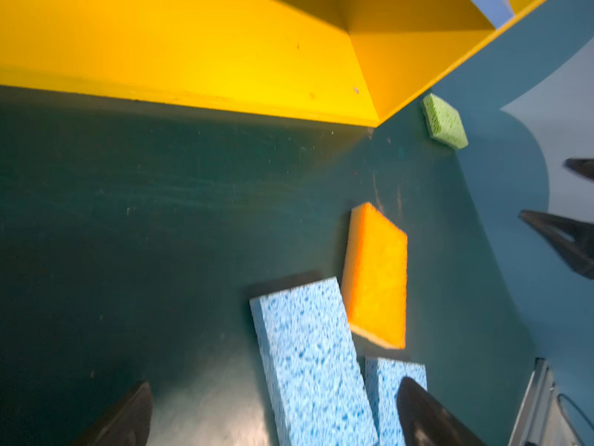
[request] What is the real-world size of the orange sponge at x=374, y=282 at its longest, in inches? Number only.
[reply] 4.6
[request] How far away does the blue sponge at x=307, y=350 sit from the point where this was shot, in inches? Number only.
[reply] 6.8
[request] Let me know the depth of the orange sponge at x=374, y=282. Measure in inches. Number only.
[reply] 8.8
